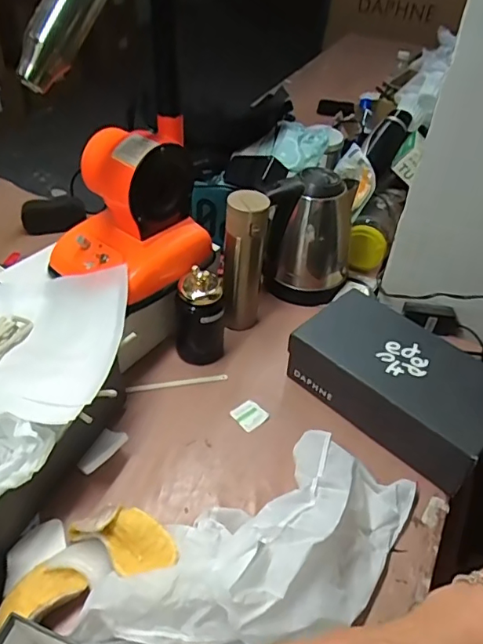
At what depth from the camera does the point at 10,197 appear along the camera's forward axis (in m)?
1.07

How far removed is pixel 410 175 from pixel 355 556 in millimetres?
771

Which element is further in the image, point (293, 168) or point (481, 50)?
point (293, 168)

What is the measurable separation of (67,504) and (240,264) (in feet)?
1.37

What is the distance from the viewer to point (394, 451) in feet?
2.47

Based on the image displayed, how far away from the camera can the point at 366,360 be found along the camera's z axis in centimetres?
72.4

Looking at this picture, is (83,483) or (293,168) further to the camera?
(293,168)

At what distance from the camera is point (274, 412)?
775mm

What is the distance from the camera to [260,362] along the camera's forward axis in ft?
2.75

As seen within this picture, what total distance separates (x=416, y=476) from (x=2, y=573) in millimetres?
523

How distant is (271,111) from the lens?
98.1cm

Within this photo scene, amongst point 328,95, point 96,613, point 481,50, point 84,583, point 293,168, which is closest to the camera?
point 96,613

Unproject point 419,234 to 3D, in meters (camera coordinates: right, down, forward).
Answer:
(0.306, -0.150, 0.887)

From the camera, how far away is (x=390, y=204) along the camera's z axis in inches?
41.92

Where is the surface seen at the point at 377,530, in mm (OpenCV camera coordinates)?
(165, 253, 624)

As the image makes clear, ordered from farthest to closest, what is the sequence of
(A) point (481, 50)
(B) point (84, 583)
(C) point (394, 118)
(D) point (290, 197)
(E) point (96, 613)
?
(C) point (394, 118) → (D) point (290, 197) → (A) point (481, 50) → (B) point (84, 583) → (E) point (96, 613)

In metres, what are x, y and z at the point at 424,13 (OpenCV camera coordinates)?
(0.767, -1.292, 2.159)

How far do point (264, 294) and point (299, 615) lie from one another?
566 millimetres

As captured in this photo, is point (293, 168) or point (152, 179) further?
point (293, 168)

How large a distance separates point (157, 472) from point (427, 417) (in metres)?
0.36

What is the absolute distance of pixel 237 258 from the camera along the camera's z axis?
0.80m

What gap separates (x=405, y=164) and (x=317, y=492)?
2.415ft

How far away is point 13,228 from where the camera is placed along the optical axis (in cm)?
104.7
